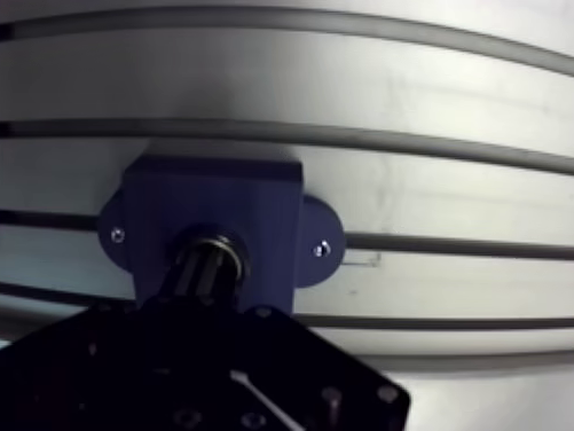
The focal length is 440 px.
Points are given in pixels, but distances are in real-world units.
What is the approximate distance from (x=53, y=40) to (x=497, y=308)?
10.64 inches

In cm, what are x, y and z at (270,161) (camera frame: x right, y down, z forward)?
(-0.7, -2.4, 19.2)

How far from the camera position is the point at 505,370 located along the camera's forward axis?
237 mm

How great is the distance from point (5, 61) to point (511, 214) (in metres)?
0.26

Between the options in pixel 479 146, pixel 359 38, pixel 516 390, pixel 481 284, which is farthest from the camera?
pixel 516 390

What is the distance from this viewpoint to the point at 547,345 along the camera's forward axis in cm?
24.0

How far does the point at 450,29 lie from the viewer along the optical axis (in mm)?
173

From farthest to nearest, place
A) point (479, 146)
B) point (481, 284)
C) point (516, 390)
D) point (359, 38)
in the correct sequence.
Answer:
point (516, 390) > point (481, 284) > point (479, 146) > point (359, 38)

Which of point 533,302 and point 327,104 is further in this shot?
point 533,302

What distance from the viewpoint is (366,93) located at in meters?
0.18

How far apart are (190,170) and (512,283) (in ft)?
0.59

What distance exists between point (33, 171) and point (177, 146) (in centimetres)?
8.1

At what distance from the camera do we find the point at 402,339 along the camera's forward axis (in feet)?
0.78

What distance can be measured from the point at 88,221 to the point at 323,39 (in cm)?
14.7

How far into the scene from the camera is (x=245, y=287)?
0.19m

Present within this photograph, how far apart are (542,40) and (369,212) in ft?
0.39

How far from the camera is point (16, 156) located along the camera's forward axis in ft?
0.64

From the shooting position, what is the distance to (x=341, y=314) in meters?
0.23

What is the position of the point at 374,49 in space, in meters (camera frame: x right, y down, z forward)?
(0.036, -0.070, 0.173)

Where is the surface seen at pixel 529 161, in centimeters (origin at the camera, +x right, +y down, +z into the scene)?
(12.2, -2.8, 19.6)

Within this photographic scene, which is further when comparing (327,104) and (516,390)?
(516,390)

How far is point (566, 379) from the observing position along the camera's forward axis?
239 mm

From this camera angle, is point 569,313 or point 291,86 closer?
point 291,86
